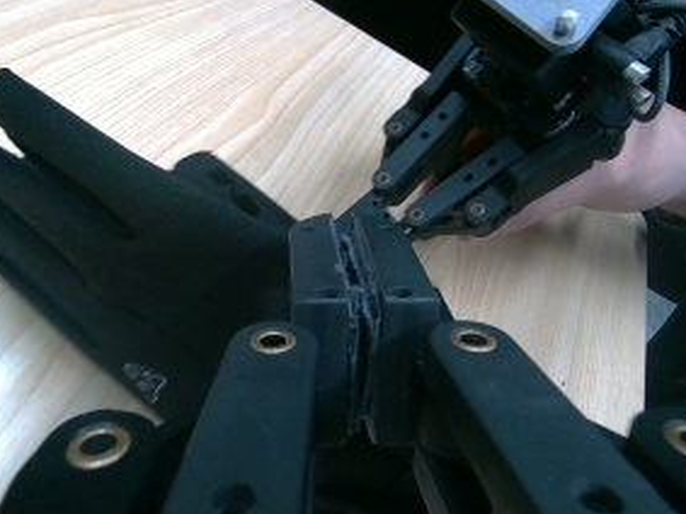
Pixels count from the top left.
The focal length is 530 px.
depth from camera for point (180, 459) About 0.063 m.
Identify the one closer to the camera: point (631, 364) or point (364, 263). Point (364, 263).
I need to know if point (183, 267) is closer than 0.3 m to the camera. Yes.
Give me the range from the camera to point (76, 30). About 0.268 m.
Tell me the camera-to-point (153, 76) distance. About 0.271 m.
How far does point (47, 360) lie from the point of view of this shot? About 0.168 m.
